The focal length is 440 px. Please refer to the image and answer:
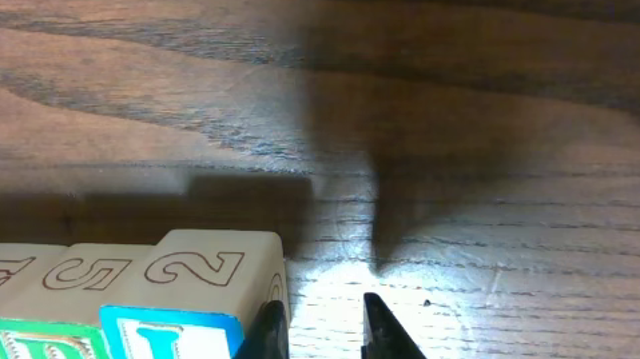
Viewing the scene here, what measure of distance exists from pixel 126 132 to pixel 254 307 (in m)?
0.052

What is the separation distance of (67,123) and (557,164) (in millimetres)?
111

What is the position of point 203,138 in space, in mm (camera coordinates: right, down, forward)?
(-27, -10, 99)

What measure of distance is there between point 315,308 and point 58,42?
0.089 meters

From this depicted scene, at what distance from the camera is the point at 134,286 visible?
8.8 centimetres

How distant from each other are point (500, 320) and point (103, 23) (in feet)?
0.374

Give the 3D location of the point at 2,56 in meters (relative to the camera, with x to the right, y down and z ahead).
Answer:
(-0.075, -0.029, 0.100)

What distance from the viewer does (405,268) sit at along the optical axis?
10.4 cm

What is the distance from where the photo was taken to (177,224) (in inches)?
4.33

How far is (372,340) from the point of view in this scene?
0.074m

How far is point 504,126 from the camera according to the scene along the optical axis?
0.087 metres

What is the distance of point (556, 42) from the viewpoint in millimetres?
80

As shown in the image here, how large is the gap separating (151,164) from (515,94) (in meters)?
0.082

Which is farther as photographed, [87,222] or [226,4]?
[87,222]

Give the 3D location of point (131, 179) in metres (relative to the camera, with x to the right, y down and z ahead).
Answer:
(-0.047, 0.000, 0.107)

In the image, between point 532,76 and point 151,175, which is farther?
point 151,175

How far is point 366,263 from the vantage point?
0.105m

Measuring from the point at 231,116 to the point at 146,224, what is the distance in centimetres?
3.9

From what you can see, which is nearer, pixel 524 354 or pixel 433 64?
pixel 433 64

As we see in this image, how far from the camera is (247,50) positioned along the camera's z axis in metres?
0.090

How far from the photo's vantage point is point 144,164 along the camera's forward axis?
4.11 inches
